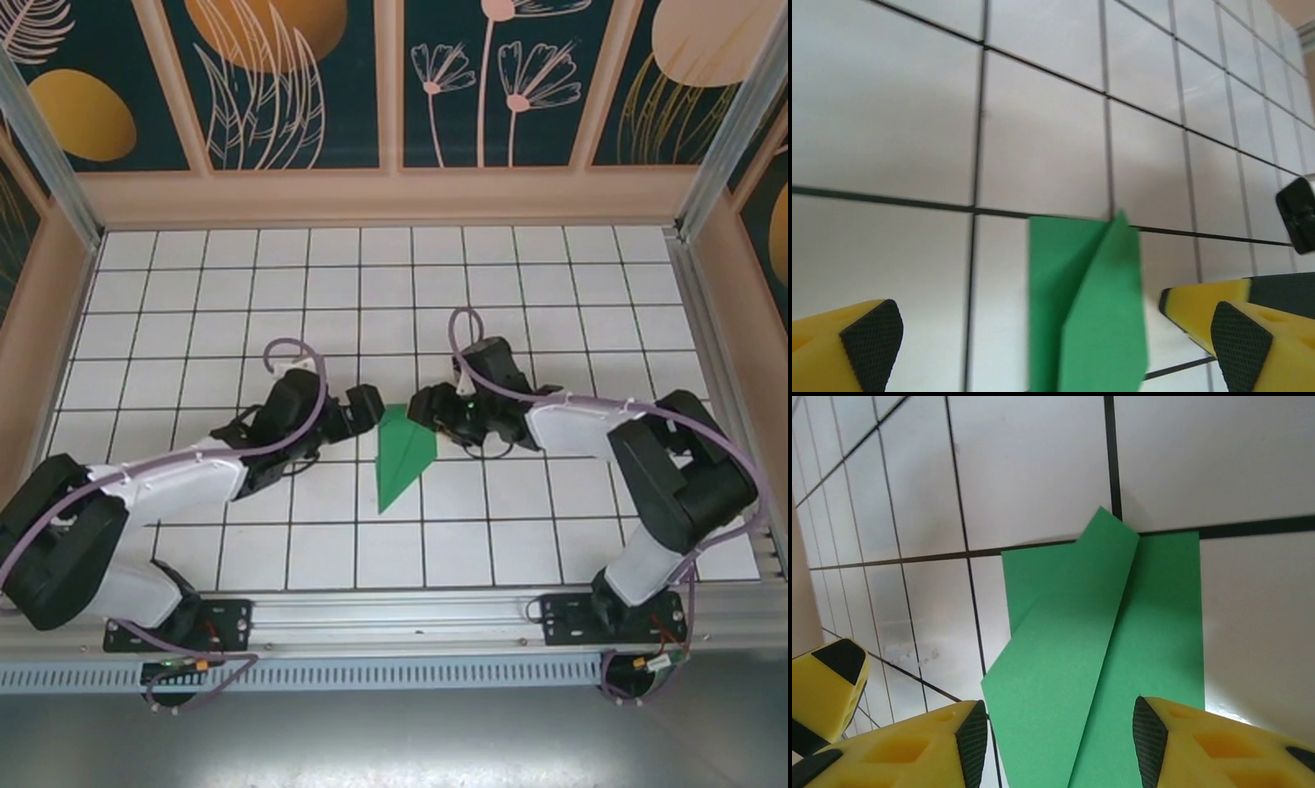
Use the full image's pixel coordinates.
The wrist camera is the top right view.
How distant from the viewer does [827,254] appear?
130mm

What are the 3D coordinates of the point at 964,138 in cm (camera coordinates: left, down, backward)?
(4.7, -3.2, -17.3)

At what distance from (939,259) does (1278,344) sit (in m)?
0.134

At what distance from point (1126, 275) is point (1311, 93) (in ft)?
1.926

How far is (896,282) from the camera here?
0.142 metres

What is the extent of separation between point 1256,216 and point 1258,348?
0.330 m

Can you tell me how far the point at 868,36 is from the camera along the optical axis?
155mm

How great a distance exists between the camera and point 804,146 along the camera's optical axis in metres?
0.132

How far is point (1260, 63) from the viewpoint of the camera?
449mm

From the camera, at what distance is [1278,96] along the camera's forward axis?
46.6 cm

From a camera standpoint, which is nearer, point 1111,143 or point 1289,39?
point 1111,143

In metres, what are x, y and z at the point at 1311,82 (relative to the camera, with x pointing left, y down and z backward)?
(-0.471, -0.210, -0.580)

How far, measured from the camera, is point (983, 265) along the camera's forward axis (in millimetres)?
166

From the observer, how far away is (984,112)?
183 mm

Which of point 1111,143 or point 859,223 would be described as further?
point 1111,143

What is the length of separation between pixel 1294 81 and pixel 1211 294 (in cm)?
55.4

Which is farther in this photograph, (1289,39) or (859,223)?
(1289,39)
